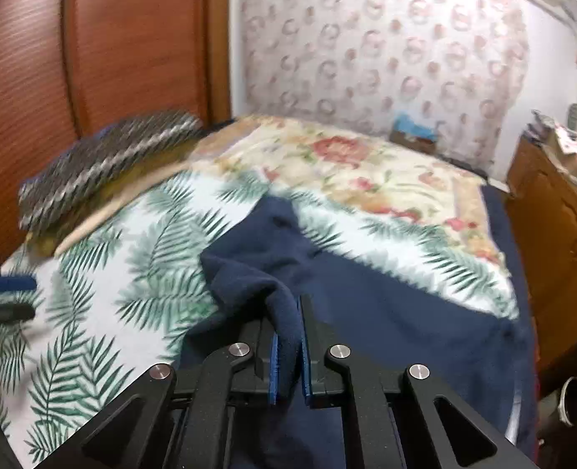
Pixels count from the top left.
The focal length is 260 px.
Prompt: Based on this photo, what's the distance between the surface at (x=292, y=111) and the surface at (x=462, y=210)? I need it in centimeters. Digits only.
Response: 162.4

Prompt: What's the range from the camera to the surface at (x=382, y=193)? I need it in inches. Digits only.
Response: 34.3

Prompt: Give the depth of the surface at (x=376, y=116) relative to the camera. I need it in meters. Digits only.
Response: 1.735

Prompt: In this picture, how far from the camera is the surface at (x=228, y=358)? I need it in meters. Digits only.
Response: 0.071

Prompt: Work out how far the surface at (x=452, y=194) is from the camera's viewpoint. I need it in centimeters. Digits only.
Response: 90.2

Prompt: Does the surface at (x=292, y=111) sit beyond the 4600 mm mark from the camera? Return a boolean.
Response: false

